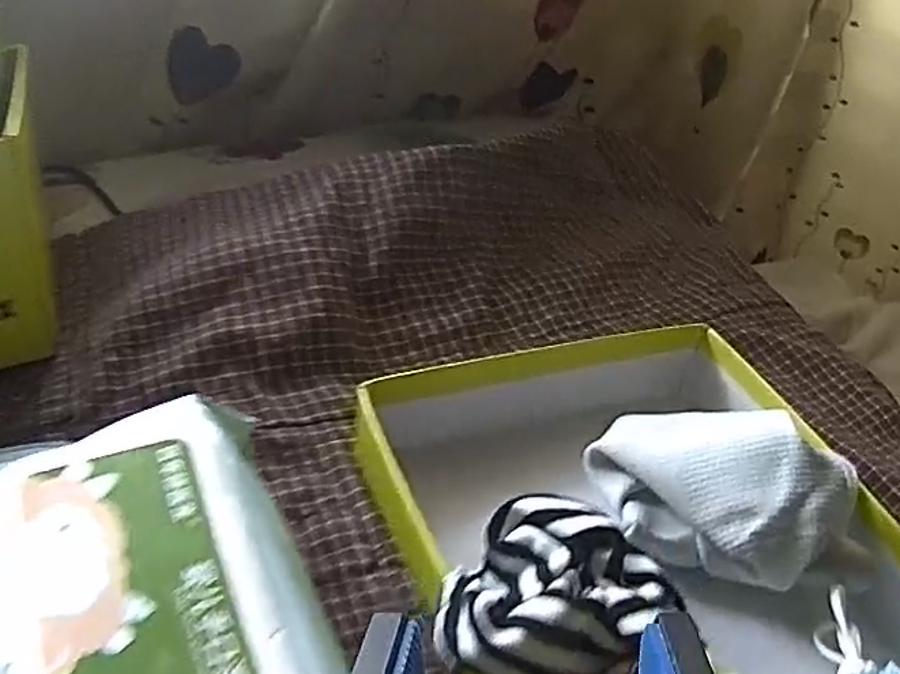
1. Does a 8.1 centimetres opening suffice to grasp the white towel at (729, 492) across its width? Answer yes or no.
Yes.
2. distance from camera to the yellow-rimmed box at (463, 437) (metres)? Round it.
About 0.30 metres.
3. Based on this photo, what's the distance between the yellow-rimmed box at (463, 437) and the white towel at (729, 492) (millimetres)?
About 99 millimetres.
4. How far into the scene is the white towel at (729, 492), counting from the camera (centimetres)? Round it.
About 26 centimetres.
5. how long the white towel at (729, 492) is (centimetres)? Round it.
About 9 centimetres.
